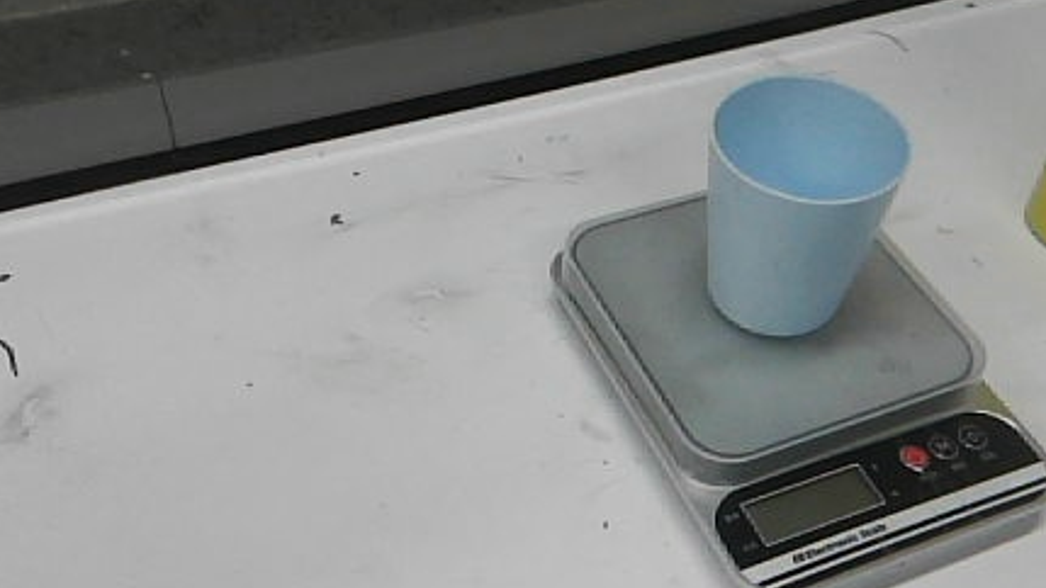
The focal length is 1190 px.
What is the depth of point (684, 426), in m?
0.457
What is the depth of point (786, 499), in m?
0.456
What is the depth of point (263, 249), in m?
0.555
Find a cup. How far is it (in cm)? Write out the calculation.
Position in the image: (808, 159)
Edge pixels: (733, 321), (834, 84)
Size in pixels = √((834 - 733)² + (321 - 84)²) = 258 px
True size ≈ 9.9 cm
Distance = focal length × true size / size in pixels = 1190 × 9.9 / 258 = 45.7 cm
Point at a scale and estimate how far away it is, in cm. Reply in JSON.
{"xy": [842, 458], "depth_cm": 47.1}
